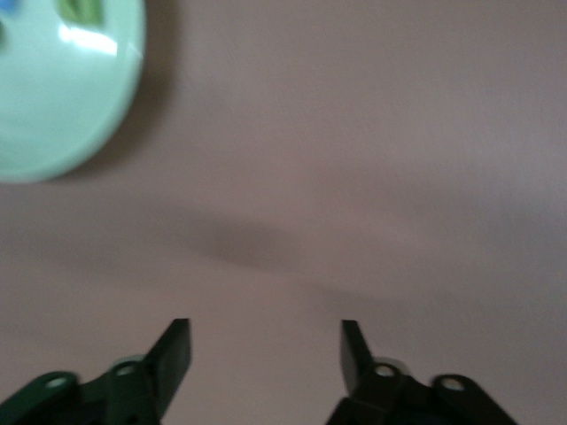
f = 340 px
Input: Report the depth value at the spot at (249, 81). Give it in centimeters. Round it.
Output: It's 22 cm away.
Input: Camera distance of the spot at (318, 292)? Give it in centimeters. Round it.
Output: 25 cm from the camera.
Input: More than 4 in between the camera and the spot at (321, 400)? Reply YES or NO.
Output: YES
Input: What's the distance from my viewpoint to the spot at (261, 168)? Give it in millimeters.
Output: Close to 228 mm.
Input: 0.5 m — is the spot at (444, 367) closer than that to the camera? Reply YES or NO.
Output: YES
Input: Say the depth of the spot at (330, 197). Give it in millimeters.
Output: 229 mm or so.
